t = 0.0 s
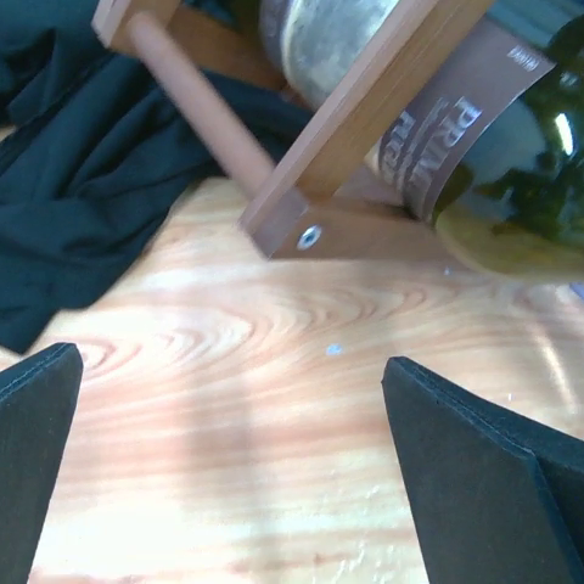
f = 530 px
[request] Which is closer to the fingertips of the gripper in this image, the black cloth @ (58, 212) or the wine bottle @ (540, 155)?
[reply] The wine bottle.
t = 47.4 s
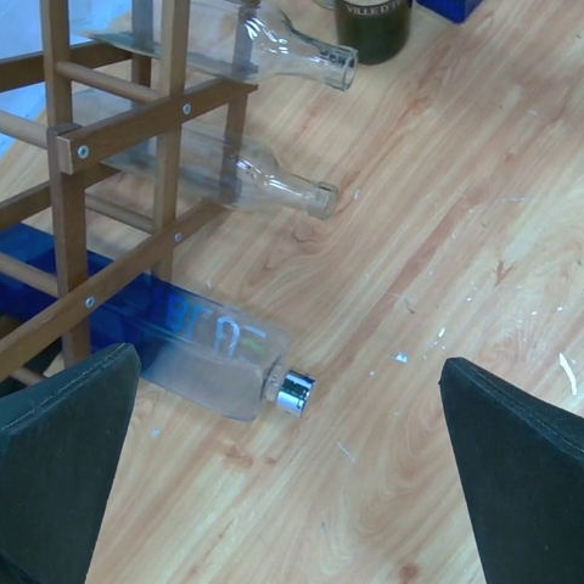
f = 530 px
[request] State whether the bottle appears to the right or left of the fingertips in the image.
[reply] Left.
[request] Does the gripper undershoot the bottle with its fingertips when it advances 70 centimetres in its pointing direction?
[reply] Nope.
